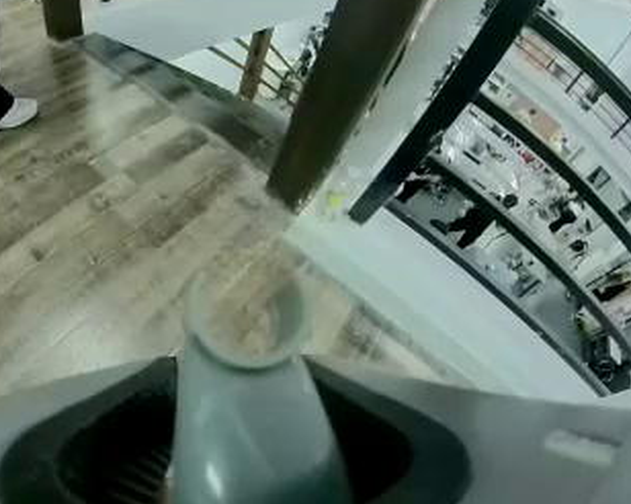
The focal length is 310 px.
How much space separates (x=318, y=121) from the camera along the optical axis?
74.7 centimetres

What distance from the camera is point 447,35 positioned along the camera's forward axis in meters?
0.614

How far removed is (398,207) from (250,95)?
3.043 meters

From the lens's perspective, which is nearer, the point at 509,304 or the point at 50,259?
the point at 50,259

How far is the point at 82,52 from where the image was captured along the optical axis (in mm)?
1012

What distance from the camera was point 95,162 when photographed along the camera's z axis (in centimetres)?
80.0

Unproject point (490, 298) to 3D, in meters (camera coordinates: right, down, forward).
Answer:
(0.611, 0.166, 1.076)

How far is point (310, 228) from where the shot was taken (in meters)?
0.912

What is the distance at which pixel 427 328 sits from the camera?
0.943m

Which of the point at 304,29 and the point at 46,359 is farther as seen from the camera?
the point at 304,29

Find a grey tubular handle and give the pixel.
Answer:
(248, 455)

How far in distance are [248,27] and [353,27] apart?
2.472m

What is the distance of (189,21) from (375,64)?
191.1cm

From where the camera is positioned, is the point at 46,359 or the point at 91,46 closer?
the point at 46,359

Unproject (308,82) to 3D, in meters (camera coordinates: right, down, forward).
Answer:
(-0.001, -0.401, 0.682)

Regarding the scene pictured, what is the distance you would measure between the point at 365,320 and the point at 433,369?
0.275 metres

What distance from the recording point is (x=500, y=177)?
6.032 metres

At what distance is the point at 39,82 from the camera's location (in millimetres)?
833
